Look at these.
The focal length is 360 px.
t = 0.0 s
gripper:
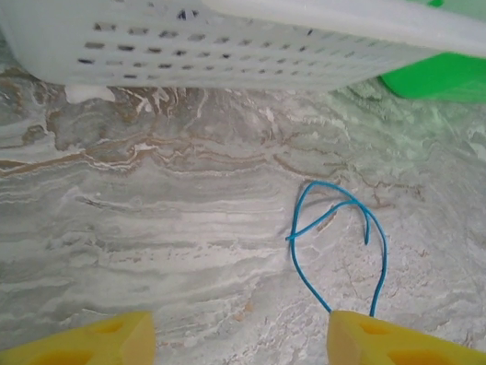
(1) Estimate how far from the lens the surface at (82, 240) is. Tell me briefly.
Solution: Estimated at 14.2cm.
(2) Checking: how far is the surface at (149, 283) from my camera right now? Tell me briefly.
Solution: Roughly 15.0cm.
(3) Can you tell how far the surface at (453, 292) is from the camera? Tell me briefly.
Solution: 25.8cm or so.
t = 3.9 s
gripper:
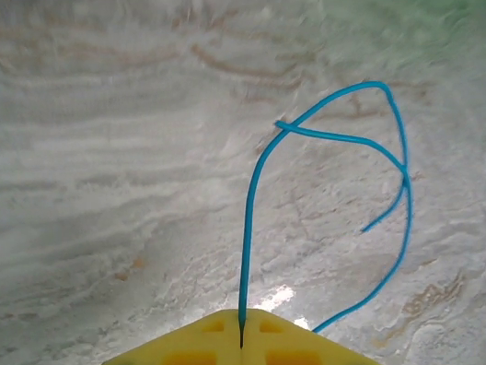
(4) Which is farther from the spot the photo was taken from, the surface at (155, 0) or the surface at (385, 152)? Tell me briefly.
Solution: Farther: the surface at (385, 152)
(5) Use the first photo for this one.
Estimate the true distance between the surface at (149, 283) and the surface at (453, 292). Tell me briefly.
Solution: roughly 22.2cm
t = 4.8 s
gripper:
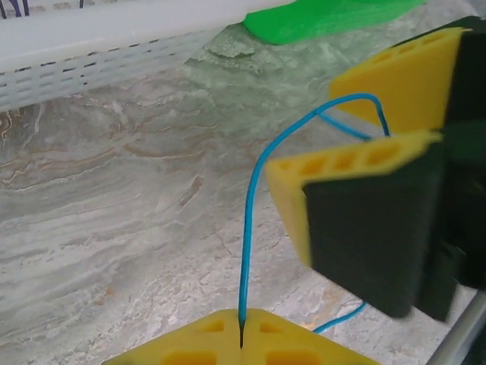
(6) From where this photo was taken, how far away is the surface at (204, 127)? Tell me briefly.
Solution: 25.1cm, roughly.
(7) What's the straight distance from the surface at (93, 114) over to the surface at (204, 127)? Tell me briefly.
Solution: Roughly 7.2cm in a straight line.
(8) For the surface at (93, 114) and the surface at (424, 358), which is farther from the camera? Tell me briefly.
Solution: Farther: the surface at (424, 358)
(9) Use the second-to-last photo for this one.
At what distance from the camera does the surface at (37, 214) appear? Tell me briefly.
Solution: I'd say 11.7cm.
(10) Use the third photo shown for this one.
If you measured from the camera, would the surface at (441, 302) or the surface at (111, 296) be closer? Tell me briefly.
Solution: The surface at (441, 302) is closer.
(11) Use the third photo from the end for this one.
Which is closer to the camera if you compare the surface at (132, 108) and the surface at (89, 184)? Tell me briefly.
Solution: The surface at (89, 184), by the look of it.
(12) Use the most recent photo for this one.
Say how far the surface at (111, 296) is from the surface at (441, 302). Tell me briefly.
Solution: approx 15.7cm
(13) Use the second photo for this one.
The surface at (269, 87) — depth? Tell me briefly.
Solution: 16.1cm from the camera.
